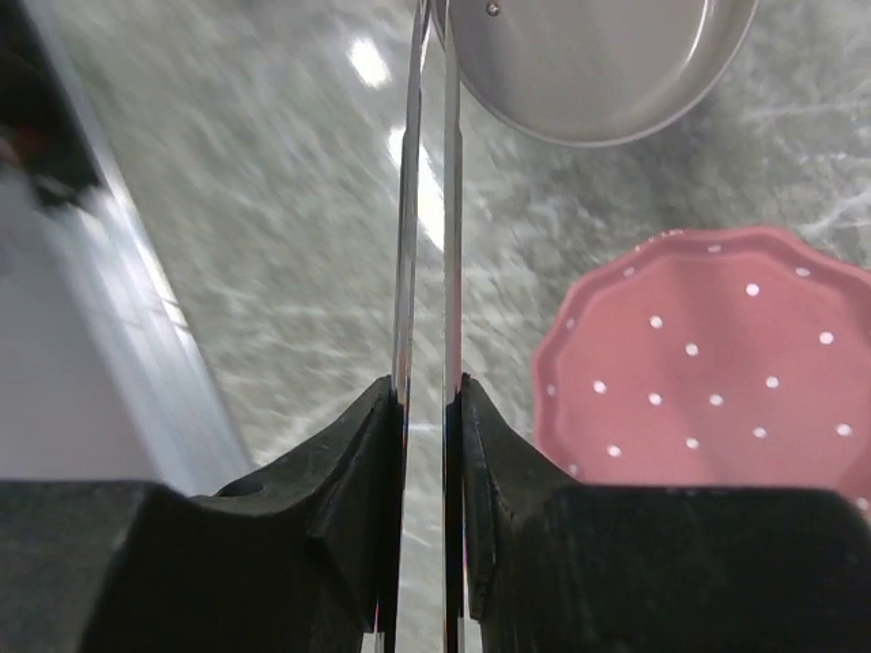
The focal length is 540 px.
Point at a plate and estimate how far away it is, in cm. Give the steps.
Position in the image: (588, 74)
Endpoints: (463, 73), (721, 73)
Apparent size = 721 - 463 = 258 px
Real size ≈ 10.1 cm
Depth = focal length × real size / apparent size = 540 × 10.1 / 258 = 21.1 cm
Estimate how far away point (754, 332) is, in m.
0.290
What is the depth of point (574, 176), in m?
0.314
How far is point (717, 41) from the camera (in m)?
0.205
